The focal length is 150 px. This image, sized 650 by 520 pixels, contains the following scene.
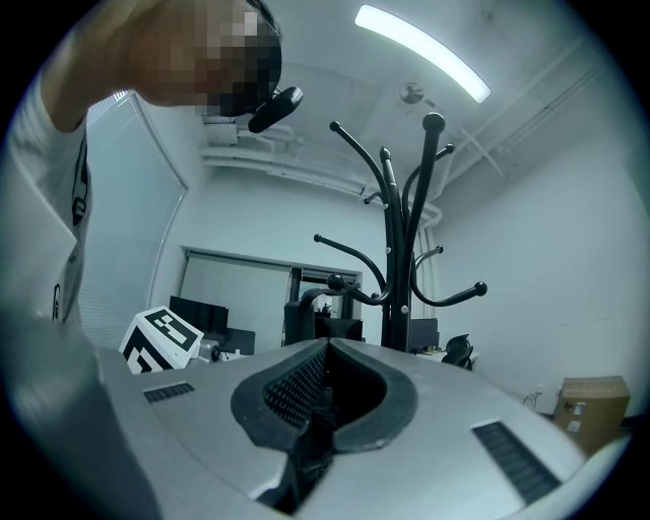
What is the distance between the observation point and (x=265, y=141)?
1.49 m

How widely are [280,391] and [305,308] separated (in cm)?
10.8

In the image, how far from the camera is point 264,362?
6.4 cm

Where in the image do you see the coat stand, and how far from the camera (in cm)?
(398, 234), 26.3 cm

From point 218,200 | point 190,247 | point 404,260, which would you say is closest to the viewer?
point 404,260

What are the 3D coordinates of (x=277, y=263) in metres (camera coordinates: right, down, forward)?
(-0.588, 0.041, 1.777)

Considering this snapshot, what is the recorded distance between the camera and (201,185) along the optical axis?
5.200 ft

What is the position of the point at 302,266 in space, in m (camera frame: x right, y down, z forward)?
(-0.305, 0.080, 1.853)

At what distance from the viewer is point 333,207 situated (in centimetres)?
207.0

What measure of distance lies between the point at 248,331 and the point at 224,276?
0.71 metres

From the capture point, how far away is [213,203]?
5.460 feet

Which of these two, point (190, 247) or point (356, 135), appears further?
point (356, 135)

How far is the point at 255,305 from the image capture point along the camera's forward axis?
1.64 m

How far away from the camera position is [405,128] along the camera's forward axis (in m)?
1.63

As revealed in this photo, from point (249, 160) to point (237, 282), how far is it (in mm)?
1500

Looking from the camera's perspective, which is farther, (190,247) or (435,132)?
(190,247)

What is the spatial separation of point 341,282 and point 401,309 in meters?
0.11

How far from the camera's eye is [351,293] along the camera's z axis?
201 mm
